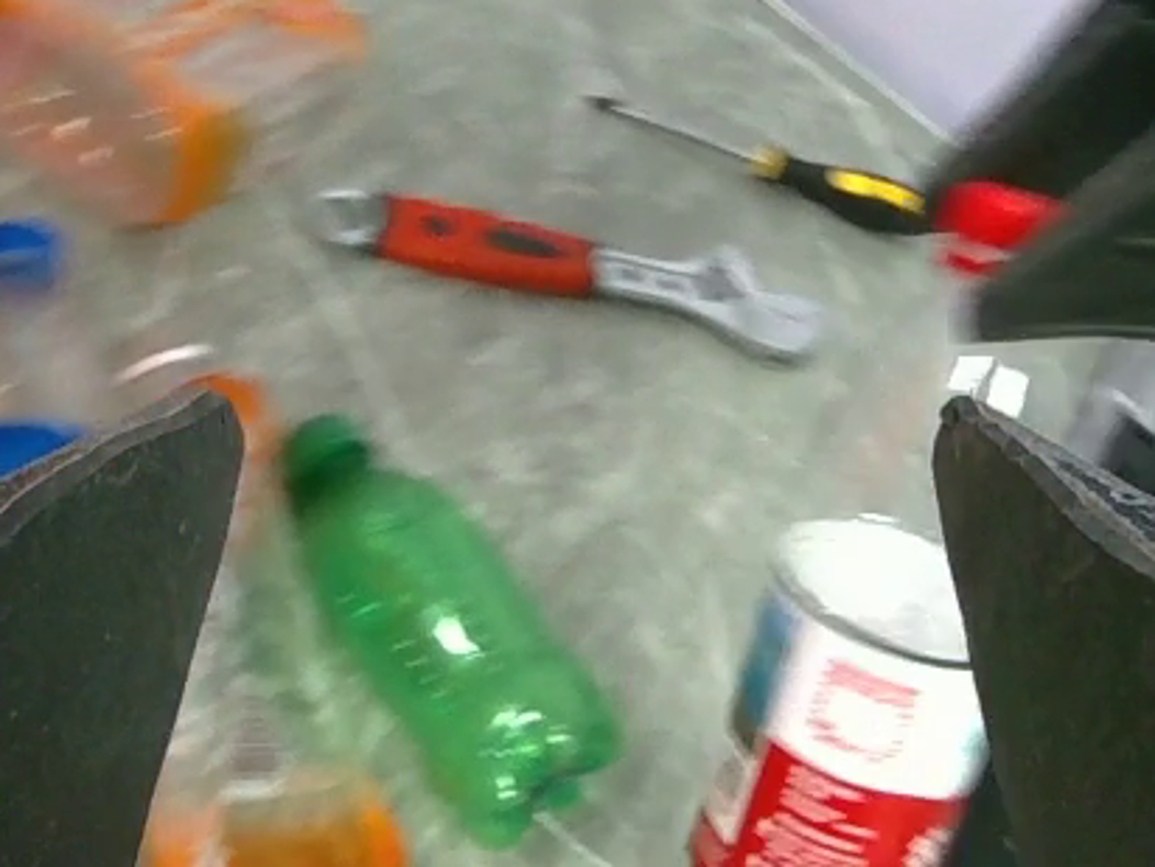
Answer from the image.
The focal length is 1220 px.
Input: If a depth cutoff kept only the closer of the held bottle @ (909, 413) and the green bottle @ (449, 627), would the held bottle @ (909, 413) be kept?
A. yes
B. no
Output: B. no
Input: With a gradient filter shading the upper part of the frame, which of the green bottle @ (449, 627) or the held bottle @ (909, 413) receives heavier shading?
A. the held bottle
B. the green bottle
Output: A. the held bottle
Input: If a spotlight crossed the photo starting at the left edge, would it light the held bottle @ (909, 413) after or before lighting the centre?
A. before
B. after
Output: B. after
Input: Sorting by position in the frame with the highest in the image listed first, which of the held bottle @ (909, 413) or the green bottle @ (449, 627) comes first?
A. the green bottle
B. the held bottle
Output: B. the held bottle
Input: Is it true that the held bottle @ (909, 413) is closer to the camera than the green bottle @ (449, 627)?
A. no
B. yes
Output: A. no
